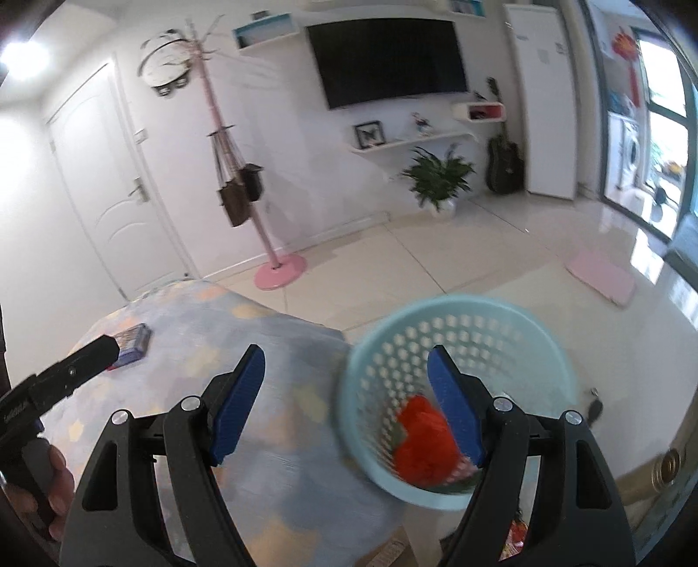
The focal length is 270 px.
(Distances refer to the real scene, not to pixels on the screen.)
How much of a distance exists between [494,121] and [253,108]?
5.926ft

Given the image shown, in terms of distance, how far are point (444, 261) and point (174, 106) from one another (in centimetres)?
194.1

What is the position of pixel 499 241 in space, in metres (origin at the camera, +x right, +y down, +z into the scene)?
(0.933, -0.260, 1.462)

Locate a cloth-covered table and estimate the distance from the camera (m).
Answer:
(261, 436), 0.180 m

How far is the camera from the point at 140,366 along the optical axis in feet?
0.853

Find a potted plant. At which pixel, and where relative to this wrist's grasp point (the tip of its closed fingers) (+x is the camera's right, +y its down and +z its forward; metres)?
(438, 179), offset (0.561, -0.686, 1.390)

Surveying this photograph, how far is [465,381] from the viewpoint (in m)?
0.086

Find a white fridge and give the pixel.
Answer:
(547,100)

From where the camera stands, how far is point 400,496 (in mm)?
171

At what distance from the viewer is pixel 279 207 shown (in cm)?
173.4

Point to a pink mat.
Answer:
(603, 279)

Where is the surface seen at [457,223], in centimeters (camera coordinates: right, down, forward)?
(75.7, -41.4, 172.1)

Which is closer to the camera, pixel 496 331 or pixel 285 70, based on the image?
pixel 496 331

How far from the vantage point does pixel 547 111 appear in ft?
4.182

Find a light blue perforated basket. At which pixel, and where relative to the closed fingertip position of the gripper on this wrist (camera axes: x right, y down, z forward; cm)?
[458,322], offset (15.3, 1.9, 22.2)

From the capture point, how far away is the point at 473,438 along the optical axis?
0.214 feet

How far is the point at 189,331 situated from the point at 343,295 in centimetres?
114.2

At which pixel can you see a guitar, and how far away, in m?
(503, 161), 1.754 m

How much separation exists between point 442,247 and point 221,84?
5.674 ft

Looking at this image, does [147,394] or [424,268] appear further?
[424,268]

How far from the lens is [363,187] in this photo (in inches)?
70.36

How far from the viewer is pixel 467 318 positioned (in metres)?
0.341

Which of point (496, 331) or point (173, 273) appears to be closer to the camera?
point (496, 331)
